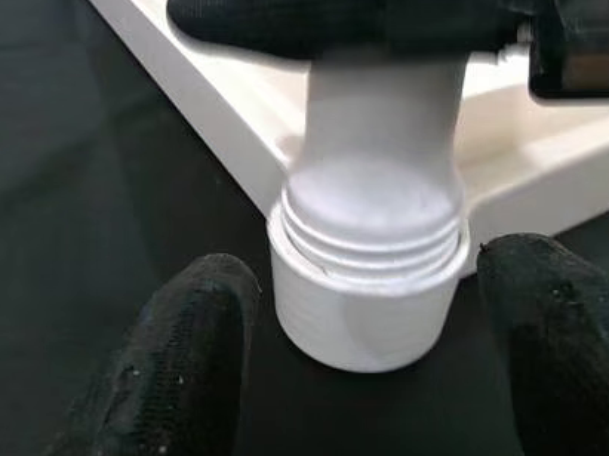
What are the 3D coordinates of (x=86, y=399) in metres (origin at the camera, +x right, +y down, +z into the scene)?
(-0.024, 0.019, 0.067)

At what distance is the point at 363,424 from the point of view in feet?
0.58

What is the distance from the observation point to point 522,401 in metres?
0.08

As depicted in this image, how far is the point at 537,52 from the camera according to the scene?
0.369ft

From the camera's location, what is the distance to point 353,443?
0.17 m

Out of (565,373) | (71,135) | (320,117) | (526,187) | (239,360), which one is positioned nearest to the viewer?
(565,373)

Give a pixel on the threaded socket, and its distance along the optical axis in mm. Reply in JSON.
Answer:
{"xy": [365, 324], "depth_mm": 169}

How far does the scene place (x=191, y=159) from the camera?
27.3 cm

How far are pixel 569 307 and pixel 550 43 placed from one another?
0.06 m

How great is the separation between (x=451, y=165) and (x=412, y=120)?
0.02 m

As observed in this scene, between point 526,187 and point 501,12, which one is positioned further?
point 526,187

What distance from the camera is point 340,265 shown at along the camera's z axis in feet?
0.53

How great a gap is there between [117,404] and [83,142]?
0.25 meters

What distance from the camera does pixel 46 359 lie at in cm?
19.4

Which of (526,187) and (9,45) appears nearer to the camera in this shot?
(526,187)

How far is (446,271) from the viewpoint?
165 mm

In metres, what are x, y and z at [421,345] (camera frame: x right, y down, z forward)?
(0.035, 0.035, 0.180)

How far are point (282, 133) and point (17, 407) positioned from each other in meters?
0.12
